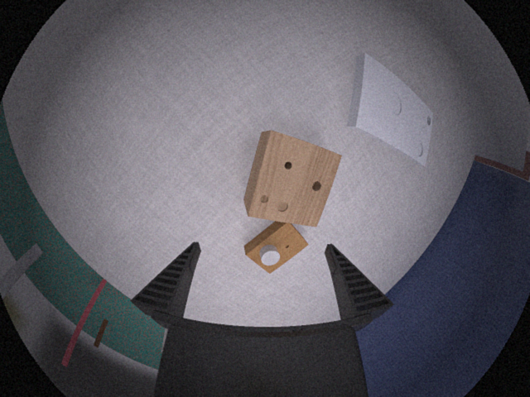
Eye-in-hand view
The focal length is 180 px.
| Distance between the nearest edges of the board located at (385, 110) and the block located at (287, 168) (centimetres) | 5 cm |
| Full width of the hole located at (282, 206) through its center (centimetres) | 1 cm |
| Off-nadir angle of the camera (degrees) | 23° |
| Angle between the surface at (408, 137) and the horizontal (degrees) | 0° |
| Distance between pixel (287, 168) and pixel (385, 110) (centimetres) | 17 cm |
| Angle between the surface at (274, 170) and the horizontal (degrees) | 0° |
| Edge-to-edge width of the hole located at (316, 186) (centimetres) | 1 cm |
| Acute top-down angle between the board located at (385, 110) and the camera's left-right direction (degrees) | 12° |
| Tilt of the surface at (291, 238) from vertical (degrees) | 90° |
